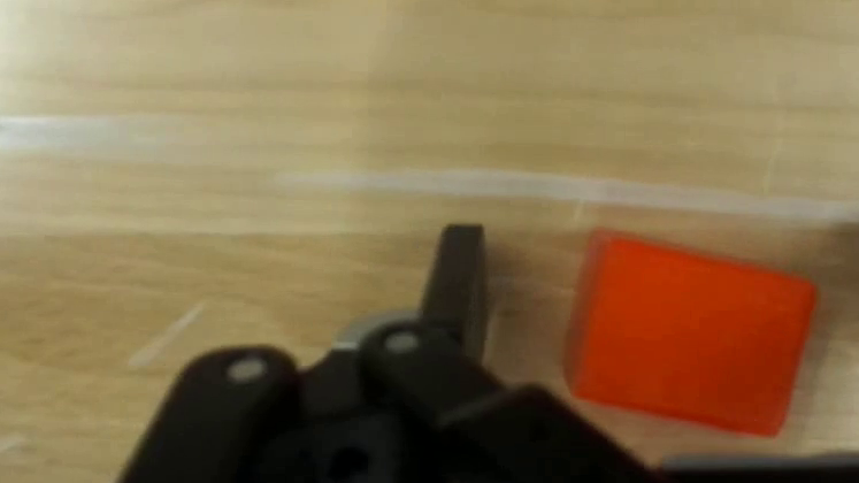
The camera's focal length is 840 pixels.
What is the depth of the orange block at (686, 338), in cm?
14.9
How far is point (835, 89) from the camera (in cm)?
16.6
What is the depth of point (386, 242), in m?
0.165
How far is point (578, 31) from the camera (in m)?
0.164
